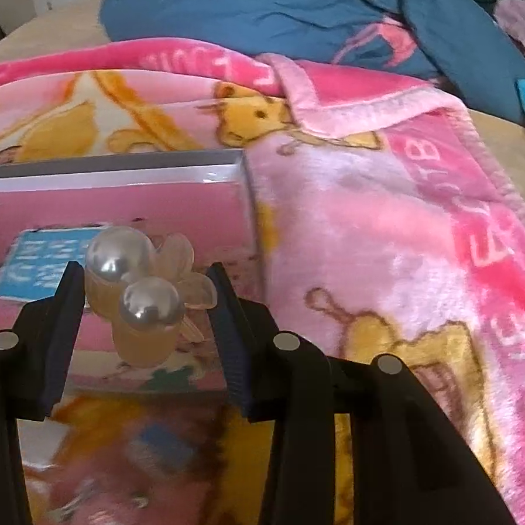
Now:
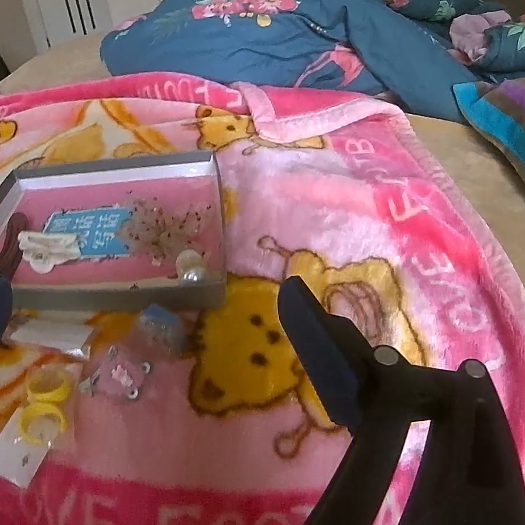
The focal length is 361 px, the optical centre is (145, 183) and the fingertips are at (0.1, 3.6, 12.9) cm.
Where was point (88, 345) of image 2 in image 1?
[61, 451]
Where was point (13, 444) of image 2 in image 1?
out of view
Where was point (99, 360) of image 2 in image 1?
[76, 480]
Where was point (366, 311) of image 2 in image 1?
[442, 409]
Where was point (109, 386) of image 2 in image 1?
out of view
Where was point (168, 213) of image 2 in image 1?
[179, 241]
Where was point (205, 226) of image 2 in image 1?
[231, 265]
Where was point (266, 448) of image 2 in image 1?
out of view
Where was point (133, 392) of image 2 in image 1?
out of view
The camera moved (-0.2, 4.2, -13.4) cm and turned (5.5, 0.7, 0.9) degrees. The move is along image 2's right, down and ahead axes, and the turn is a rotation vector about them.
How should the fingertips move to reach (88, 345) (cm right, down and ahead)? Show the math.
Same point in image 1: (61, 451)
Lens distortion: too large to triangulate
Depth by eye: about 28.6 cm
Right of the camera: about -4.9 cm
Down from the camera: about 13.9 cm
From the fingertips = (right, down, depth) - fingertips = (-4.9, 13.9, 28.6) - (0.1, 3.6, 12.9) = (-5.0, 10.3, 15.7) cm
Would the fingertips close on that exact spot? no
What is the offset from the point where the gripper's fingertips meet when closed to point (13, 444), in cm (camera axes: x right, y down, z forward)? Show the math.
Same point in image 1: out of view, so can't triangulate
Depth by eye: about 21.0 cm
Right of the camera: about -10.2 cm
Down from the camera: about 20.2 cm
From the fingertips = (right, down, depth) - fingertips = (-10.2, 20.2, 21.0) - (0.1, 3.6, 12.9) = (-10.3, 16.6, 8.1) cm
Would the fingertips close on that exact spot? no
